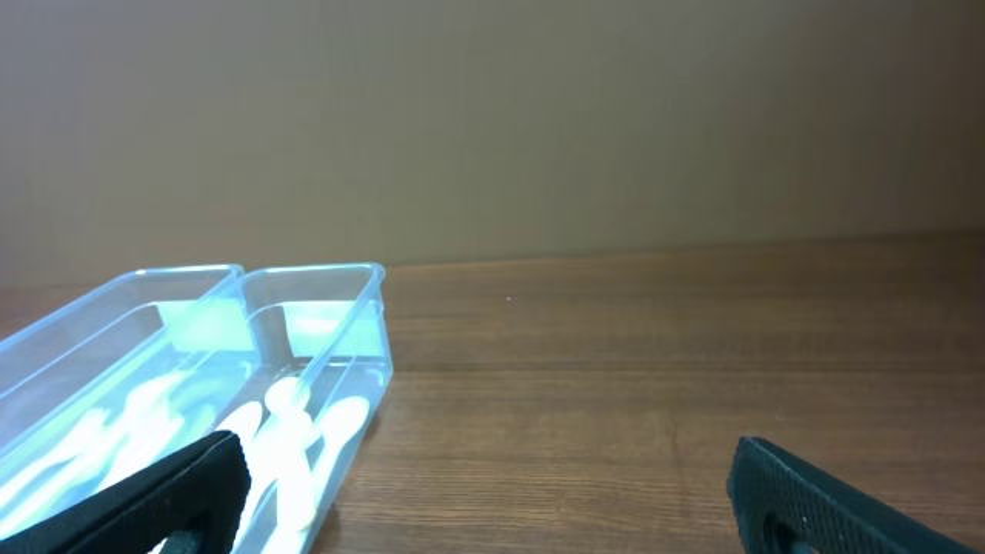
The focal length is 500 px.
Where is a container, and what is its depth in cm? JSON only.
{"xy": [262, 363], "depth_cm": 47.1}
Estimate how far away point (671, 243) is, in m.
0.60
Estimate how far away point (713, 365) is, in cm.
40.2
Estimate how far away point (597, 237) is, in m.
0.61
